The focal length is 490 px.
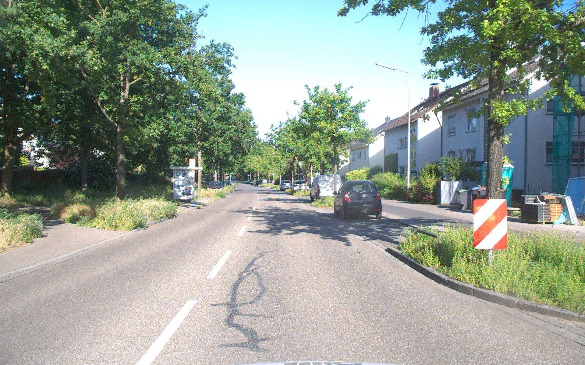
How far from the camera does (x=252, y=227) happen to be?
16.0m

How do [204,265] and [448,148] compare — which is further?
[448,148]

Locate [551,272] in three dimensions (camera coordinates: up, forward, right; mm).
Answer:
(-1225, 6827, 3531)

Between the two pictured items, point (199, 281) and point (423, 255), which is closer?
point (199, 281)

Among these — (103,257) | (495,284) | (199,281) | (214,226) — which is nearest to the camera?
(495,284)

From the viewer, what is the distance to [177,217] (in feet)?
71.7

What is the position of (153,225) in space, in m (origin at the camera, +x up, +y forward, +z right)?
(-1.59, 17.96, -5.26)

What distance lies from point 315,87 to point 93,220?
712 inches

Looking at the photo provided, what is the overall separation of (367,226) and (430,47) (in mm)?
9192

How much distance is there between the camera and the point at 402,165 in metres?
53.0

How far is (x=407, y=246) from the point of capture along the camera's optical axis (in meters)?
10.1

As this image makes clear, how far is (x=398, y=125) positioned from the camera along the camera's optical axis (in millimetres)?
51707

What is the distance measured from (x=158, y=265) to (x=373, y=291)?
413cm

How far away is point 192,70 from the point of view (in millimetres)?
20060

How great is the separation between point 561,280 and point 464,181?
22124 millimetres

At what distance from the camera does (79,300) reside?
6447 millimetres

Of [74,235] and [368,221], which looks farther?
[368,221]

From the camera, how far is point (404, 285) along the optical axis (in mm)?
7394

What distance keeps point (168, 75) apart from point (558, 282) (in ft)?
56.8

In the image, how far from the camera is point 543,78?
11077 mm

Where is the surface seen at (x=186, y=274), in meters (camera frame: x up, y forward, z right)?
(-1.48, 8.06, -1.81)

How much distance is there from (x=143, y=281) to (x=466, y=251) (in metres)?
5.35

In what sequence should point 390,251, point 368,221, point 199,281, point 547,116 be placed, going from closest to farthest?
point 199,281 < point 390,251 < point 368,221 < point 547,116
